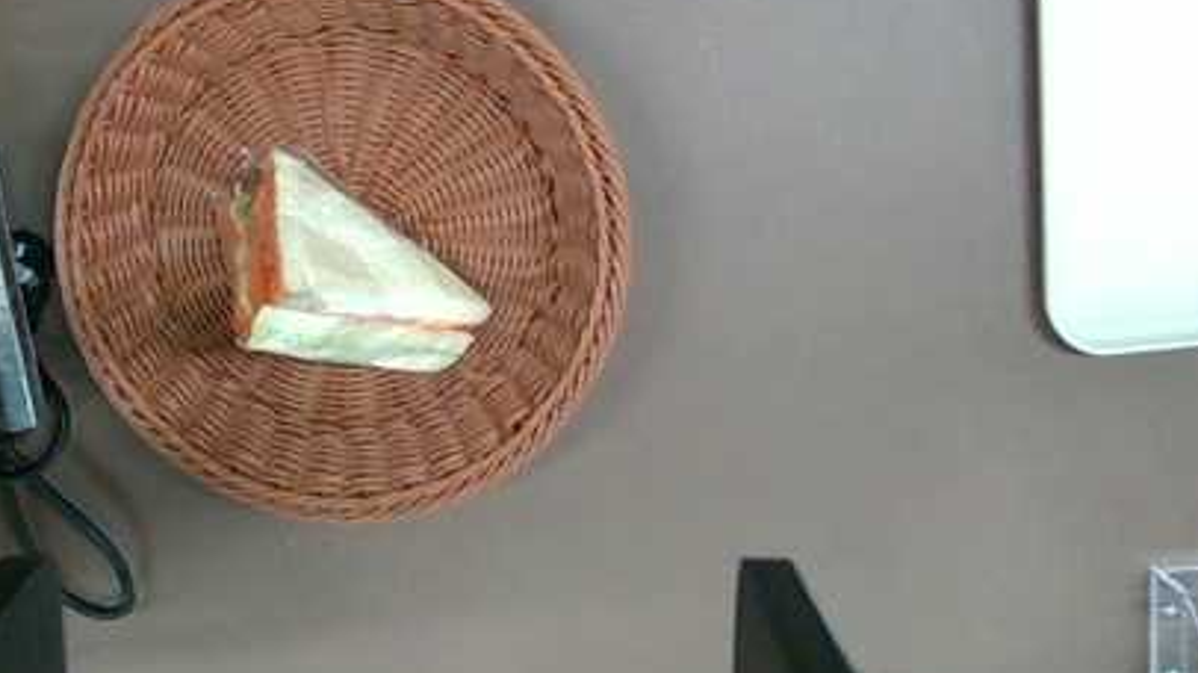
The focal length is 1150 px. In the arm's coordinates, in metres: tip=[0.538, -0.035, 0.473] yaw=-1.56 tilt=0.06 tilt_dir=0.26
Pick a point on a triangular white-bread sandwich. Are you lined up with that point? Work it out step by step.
Triangular white-bread sandwich: at (331, 281)
Going straight down, the gripper lands at: (480, 213)
Gap right in the picture ≈ -0.066 m
Gap up in the picture ≈ -0.020 m
Picture right, in the arm's axes = (cos(yaw), sin(yaw)) = (cos(-1.56), sin(-1.56)) = (0.011, -1.000)
Picture up, in the arm's axes = (-sin(yaw), cos(yaw)) = (1.000, 0.011)
Move = gap right × picture right + gap up × picture up = -0.066 × (0.011, -1.000) + (-0.020) × (1.000, 0.011) = (-0.021, 0.066) m
New position = tip + move = (0.538, -0.035) + (-0.021, 0.066) = (0.517, 0.031) m
Length of the move = √((-0.021)² + 0.066²) = 0.069 m
Lined up (within 0.02 m)? 0.069 ≥ 0.02, so no
